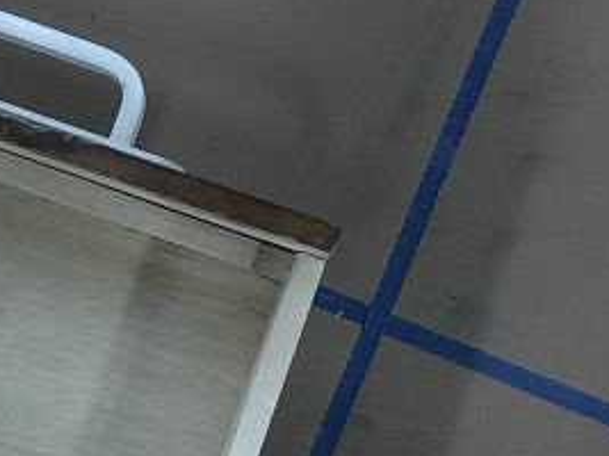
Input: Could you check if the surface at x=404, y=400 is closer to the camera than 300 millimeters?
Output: Nope.
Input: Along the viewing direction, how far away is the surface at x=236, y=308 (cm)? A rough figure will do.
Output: 39 centimeters.
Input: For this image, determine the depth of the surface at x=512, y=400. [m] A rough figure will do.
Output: 0.50 meters.
